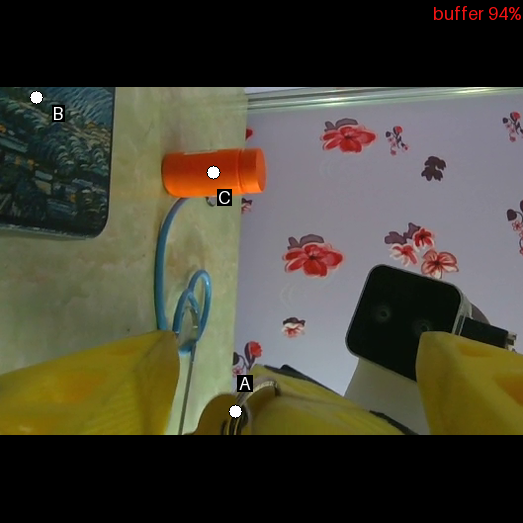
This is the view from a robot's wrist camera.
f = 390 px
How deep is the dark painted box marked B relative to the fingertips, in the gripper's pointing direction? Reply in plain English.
Looking down the gripper's axis, the fingertips are behind the dark painted box marked B by 7.9 centimeters.
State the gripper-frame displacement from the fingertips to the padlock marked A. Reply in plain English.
To bring the fingertips to the padlock marked A, the gripper must move 1.3 centimeters left, 0.5 centimeters down and 1.9 centimeters back.
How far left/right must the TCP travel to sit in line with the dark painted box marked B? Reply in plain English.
The side offset from the fingertips to the dark painted box marked B works out to 10.1 centimeters left.
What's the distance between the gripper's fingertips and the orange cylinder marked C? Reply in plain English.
The straight-line distance between the gripper tips and the orange cylinder marked C is 34.6 centimeters.
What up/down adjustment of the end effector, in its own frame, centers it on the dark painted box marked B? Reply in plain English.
In tool coordinates, the vertical delta from the gripper's pointing axis to the dark painted box marked B is 3.6 centimeters up.
